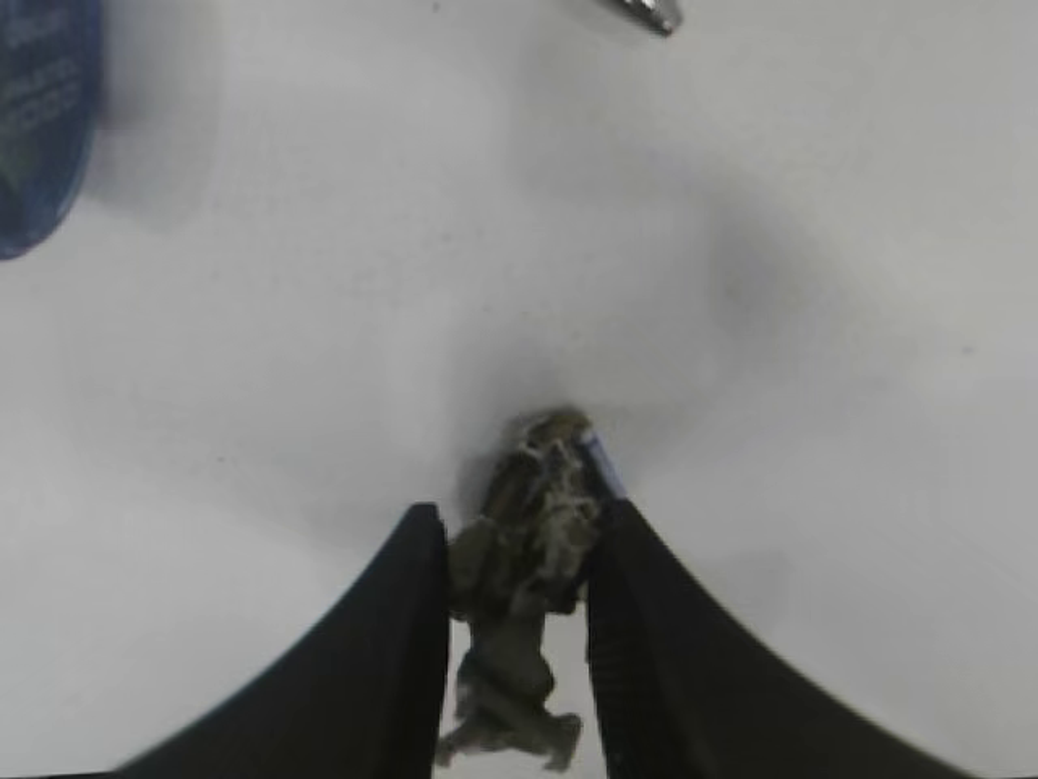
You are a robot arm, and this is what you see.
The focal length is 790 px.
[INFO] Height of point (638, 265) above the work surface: 0 millimetres
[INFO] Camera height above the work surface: 109 millimetres
